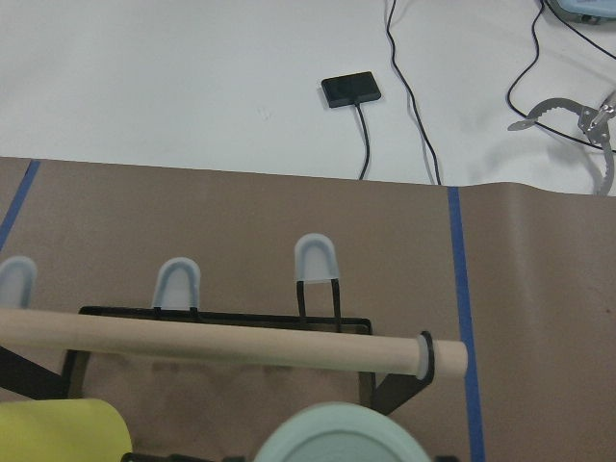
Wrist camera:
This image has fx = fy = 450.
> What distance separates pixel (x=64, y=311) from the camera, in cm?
I'd say 36.2 cm.
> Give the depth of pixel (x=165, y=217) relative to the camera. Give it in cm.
Roughly 40.6 cm from the viewpoint.
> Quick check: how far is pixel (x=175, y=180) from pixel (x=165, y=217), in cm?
approx 4.0 cm
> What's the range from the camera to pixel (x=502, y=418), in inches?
Somewhere near 12.9 in.
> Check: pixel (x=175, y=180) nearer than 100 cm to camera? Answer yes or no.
Yes.
